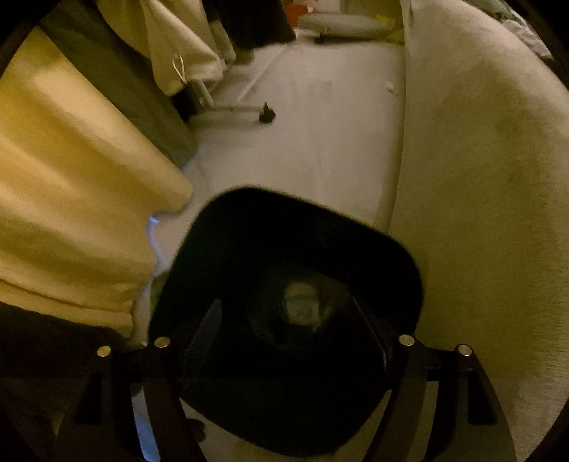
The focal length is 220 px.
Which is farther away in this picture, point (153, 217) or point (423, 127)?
point (153, 217)
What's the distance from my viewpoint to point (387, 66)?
602 millimeters
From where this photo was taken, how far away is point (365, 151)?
509 millimeters
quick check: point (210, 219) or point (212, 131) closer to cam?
point (210, 219)
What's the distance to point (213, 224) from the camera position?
215 millimeters
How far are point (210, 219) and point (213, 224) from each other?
9 millimeters
